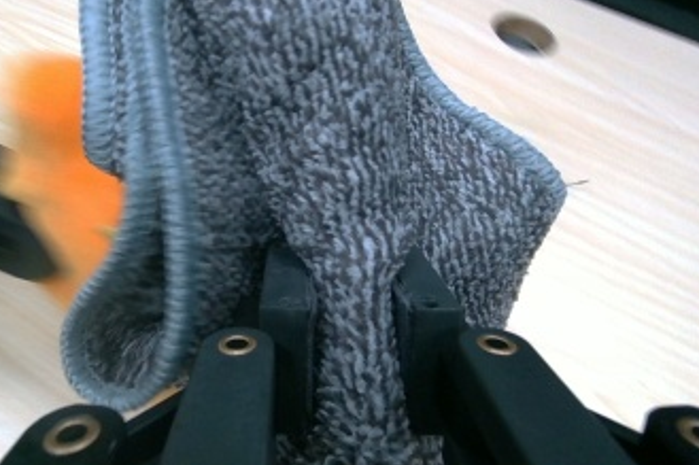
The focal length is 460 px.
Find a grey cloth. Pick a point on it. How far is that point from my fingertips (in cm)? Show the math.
Where the fingertips would meet: at (335, 268), depth ≈ 11.2 cm
Grey cloth: at (338, 126), depth ≈ 8.5 cm
Ahead = object depth − fingertip depth = 8.5 − 11.2 = -2.7 cm
Right of the fingertips ≈ -0.1 cm
Down from the fingertips ≈ -2.8 cm
Total distance = √(ahead² + right² + down²) = √((-2.7)² + (-0.1)² + (-2.8)²) = 3.9 cm
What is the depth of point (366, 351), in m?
0.08
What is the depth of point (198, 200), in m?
0.09
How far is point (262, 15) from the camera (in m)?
0.08
